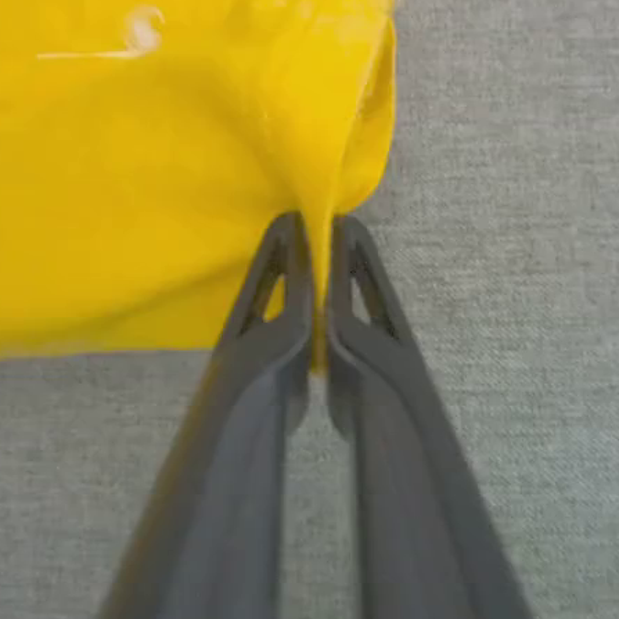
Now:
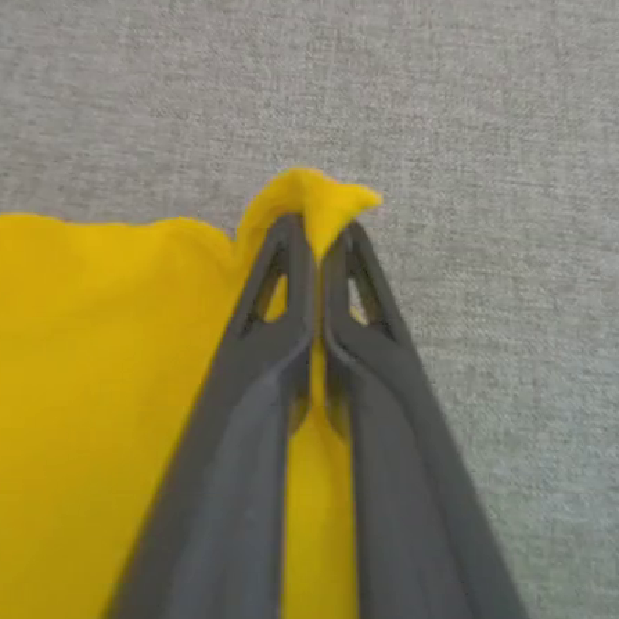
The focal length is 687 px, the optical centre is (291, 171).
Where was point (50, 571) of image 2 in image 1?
[132, 106]
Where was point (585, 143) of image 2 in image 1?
out of view
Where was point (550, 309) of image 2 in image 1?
out of view
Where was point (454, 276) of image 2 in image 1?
out of view
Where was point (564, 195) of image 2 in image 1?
out of view
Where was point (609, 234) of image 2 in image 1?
out of view
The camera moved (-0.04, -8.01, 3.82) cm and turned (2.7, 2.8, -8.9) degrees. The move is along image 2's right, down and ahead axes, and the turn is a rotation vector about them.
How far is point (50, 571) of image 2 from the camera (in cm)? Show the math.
Same point in image 1: (132, 106)
Lens distortion: small
With the camera's turn undone = (132, 106) rotated by (-2.7, -2.8, 8.9) degrees = (107, 111)
Disparity in y = 111 - 571 = -460 px
Pixels from centre = 111 - 171 = -60 px
Depth = (focal length * move down - pixels from centre * move ahead) / disparity = (687 * (-8.01) - (-60) * 3.82) / (-460) = (-5502.87 - (-229.2)) / (-460) = -5273.67 / (-460) = 11.5 cm
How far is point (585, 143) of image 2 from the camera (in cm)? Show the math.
Same point in image 1: out of view, so can't triangulate
Depth ~ 14.5 cm
